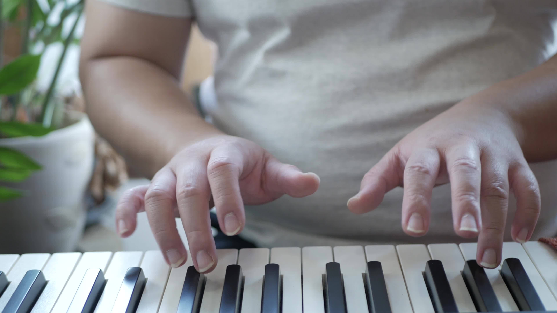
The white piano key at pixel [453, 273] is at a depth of 382 mm.
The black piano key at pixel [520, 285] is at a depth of 362 mm.
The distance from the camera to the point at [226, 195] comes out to 378 mm.
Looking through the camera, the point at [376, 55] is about 535 mm away.
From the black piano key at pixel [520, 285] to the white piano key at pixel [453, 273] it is 43 mm.
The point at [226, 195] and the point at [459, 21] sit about 297 mm from each other.
